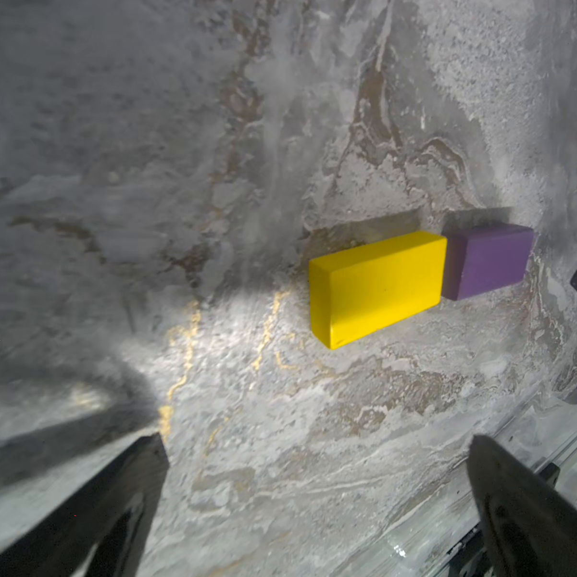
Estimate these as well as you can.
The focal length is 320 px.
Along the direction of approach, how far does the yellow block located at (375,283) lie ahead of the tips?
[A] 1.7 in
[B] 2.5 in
A
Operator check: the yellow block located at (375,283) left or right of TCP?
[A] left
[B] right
B
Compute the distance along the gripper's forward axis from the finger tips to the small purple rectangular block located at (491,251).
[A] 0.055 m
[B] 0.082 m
B
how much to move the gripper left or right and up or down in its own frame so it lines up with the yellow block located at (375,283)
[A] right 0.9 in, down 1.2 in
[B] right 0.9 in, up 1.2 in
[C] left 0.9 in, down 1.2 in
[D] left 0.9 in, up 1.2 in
B
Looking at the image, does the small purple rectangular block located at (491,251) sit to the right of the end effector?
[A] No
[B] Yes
B
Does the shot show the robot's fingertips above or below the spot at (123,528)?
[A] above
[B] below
A
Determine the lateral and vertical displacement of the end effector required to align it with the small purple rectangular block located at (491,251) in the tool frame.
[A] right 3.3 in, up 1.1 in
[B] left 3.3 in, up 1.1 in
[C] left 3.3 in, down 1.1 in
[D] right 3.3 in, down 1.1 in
A
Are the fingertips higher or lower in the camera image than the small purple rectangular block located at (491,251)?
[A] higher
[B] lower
B
